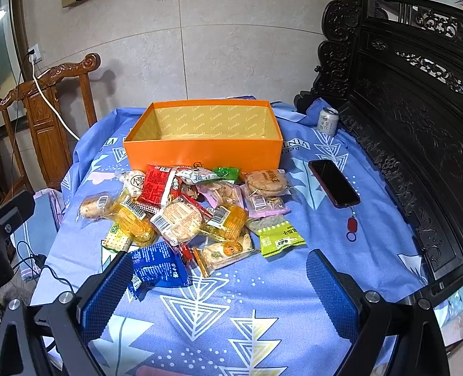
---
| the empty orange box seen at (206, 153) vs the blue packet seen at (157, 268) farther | empty orange box |
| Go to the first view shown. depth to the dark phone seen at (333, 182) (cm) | 48.8 |
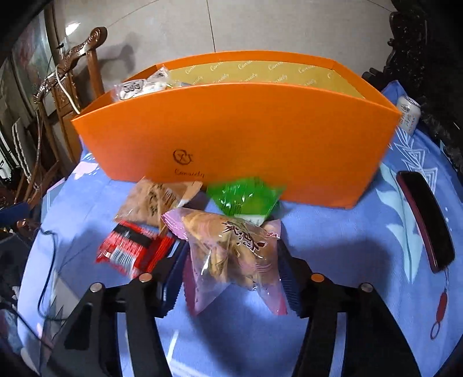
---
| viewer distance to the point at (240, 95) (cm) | 9.8 |
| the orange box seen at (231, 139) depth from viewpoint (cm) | 12.9 |
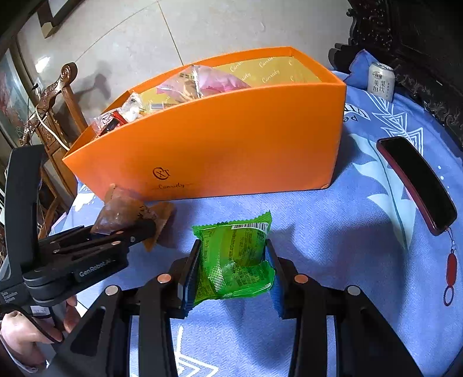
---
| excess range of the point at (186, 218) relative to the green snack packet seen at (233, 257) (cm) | 10.6 |
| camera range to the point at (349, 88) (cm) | 27.7 |
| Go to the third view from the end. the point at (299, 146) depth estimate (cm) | 58.3 |
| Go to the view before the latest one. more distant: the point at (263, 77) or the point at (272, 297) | point at (263, 77) |
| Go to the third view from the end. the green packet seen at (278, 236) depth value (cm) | 36.1 |
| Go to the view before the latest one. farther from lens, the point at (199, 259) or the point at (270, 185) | point at (270, 185) |
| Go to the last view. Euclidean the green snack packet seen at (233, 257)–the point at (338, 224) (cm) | 11.5 |
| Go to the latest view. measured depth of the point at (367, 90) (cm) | 28.2 |
